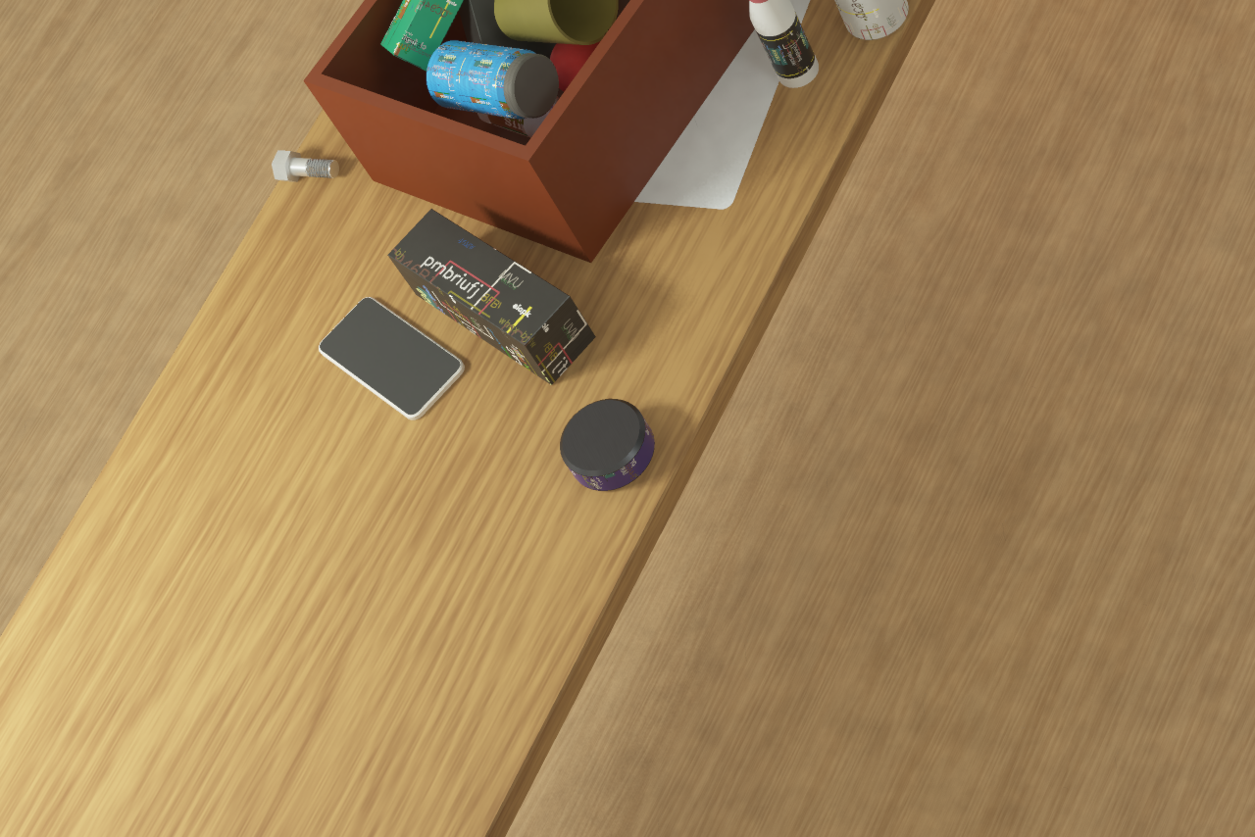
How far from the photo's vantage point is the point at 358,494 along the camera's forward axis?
2.598m

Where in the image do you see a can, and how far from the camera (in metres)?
(607, 444), 2.482 metres

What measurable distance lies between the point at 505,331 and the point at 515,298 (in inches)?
1.50

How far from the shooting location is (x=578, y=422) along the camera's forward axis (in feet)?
8.225

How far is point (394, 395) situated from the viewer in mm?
2638

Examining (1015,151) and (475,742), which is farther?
(1015,151)

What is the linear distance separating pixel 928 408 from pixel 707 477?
30.1 cm

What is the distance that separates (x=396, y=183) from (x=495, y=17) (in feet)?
0.753

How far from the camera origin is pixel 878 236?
3.587 metres

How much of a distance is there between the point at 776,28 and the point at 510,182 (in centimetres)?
30.0

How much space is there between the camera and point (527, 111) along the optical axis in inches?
101.15

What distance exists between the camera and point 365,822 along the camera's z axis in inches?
94.29

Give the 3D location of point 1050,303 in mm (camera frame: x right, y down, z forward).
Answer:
(543, -148, 3434)

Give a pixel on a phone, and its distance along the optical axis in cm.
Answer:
(391, 358), 266.6 cm

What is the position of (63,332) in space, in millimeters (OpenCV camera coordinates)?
(-848, -129, 4021)

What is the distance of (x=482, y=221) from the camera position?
8.951 ft

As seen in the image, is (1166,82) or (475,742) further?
(1166,82)

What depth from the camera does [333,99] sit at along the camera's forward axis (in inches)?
105.45

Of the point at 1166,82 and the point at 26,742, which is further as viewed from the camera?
the point at 1166,82
